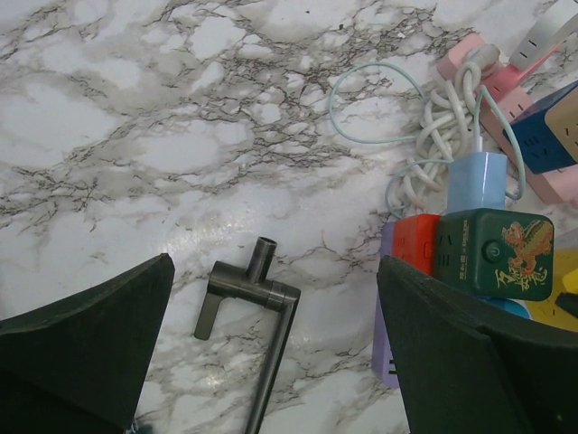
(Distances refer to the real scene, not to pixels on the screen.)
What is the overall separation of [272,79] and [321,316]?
250 millimetres

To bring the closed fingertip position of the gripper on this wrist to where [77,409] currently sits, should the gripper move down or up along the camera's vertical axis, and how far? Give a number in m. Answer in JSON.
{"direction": "down", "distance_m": 0.026}

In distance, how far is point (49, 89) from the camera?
0.345 meters

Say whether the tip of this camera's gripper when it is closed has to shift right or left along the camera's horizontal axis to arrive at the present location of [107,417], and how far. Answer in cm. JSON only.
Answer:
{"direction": "left", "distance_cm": 4.4}

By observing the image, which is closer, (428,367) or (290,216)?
(428,367)

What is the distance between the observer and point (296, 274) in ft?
1.176

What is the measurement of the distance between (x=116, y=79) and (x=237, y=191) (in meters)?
0.167

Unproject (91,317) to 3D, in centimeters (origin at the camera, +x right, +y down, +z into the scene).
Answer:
(-5.1, 2.4, 8.9)

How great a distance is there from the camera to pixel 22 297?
331mm

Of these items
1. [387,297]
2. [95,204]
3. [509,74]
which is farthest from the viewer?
[95,204]

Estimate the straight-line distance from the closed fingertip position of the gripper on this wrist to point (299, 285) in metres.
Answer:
0.214

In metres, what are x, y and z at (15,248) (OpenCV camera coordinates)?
(-0.263, 0.026, 0.333)

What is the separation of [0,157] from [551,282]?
0.471 metres

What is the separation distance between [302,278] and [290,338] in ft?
0.199

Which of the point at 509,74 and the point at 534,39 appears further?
the point at 509,74

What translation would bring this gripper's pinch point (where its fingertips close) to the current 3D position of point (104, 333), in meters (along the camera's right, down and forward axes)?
(-0.044, 0.011, -0.054)

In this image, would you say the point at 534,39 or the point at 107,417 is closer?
the point at 107,417

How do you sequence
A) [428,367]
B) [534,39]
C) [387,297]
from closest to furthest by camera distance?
[428,367]
[387,297]
[534,39]

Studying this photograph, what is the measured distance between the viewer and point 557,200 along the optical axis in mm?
370

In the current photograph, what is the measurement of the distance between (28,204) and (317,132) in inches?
11.52

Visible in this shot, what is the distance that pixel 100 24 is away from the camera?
13.97 inches

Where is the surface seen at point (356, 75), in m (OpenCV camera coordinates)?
(0.070, -0.157, 0.379)

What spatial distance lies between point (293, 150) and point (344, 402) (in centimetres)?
26.2

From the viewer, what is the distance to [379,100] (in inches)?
14.95

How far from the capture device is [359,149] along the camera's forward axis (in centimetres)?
37.4

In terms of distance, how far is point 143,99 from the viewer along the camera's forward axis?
13.95 inches

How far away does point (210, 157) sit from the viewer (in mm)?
357
